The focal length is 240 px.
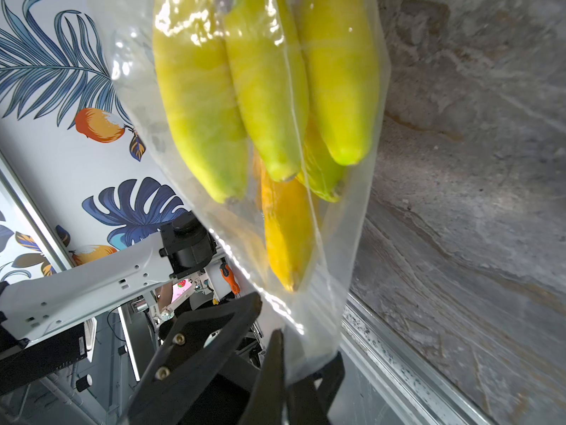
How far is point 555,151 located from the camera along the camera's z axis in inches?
3.40

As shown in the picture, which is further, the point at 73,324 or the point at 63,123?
the point at 63,123

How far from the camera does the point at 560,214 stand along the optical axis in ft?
0.299

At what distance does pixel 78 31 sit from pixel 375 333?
0.734m

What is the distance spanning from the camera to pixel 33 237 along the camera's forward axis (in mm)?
555

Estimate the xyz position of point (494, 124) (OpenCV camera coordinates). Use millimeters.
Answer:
(90, -35, 99)

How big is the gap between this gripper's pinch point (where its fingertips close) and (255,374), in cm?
8.8

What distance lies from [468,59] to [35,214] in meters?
0.763

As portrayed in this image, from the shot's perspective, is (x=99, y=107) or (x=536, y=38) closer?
(x=536, y=38)

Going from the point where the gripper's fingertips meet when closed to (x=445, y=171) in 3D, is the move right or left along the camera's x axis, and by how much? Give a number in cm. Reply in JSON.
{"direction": "right", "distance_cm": 8.3}

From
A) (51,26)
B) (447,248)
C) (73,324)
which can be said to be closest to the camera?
(447,248)

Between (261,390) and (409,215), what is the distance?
0.422 feet

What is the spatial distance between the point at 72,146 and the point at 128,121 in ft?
0.419

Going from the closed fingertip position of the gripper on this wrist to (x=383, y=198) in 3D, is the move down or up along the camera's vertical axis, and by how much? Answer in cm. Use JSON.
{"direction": "up", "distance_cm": 5.8}

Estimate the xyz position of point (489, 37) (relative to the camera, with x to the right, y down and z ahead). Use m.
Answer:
(0.082, -0.065, 0.091)

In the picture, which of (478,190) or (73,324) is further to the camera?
(73,324)

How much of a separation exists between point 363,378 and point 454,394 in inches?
4.80

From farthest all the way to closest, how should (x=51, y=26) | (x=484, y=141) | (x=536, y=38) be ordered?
1. (x=51, y=26)
2. (x=484, y=141)
3. (x=536, y=38)

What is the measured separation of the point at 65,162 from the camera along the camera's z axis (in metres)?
0.552

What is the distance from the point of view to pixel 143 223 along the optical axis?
681mm

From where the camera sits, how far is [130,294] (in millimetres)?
351

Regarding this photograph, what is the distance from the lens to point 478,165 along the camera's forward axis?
10.9cm

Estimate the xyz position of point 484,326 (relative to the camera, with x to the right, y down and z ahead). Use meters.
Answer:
(0.113, 0.059, 0.131)

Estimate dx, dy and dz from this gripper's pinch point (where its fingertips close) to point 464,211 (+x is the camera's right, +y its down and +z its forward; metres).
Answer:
(0.092, -0.049, 0.025)

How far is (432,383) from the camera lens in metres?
0.180

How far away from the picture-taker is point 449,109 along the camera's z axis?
11.2cm

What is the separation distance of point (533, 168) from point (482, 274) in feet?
0.182
